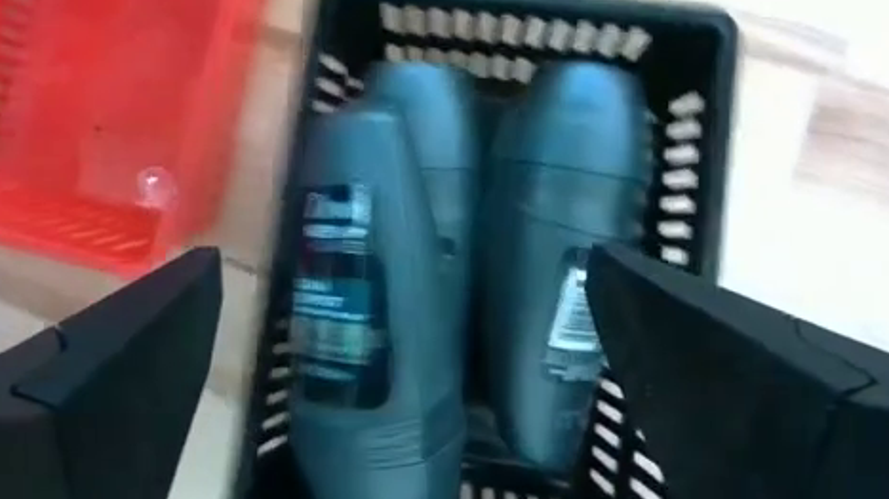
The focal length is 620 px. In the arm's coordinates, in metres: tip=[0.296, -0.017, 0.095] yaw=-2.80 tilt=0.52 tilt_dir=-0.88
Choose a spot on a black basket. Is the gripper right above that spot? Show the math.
Black basket: at (516, 46)
Where the gripper would land: (434, 273)
Gap right in the image ≈ 0.022 m
Gap up in the image ≈ 0.065 m
Image right, in the arm's axes = (cos(yaw), sin(yaw)) = (cos(-2.80), sin(-2.80)) = (-0.942, -0.335)
Image up, in the arm's axes = (-sin(yaw), cos(yaw)) = (0.335, -0.942)
Move = gap right × image right + gap up × image up = 0.022 × (-0.942, -0.335) + 0.065 × (0.335, -0.942) = (0.001, -0.069) m
New position = tip + move = (0.296, -0.017) + (0.001, -0.069) = (0.297, -0.086) m
Distance to move = √(0.001² + (-0.069)²) = 0.069 m
Lined up (within 0.02 m)? 0.069 ≥ 0.02, so no
